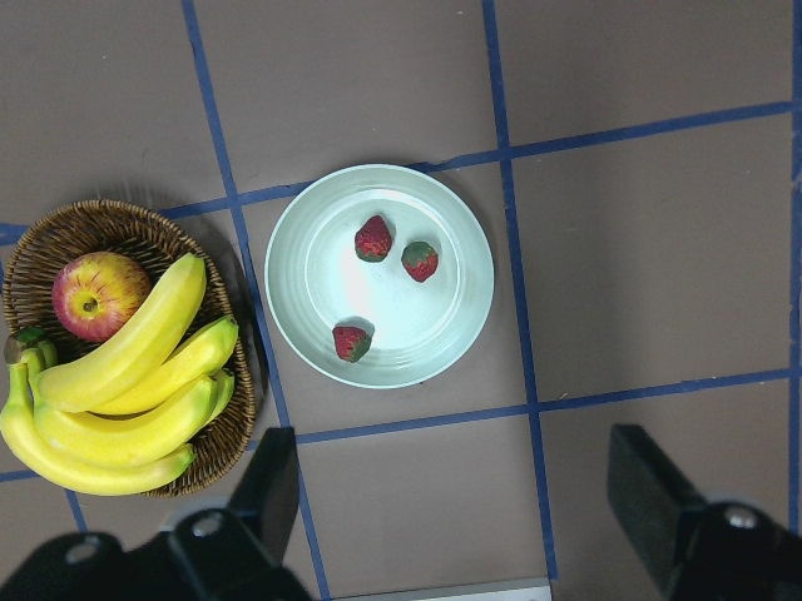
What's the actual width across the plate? 19.8 centimeters
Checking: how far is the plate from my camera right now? 53.4 centimeters
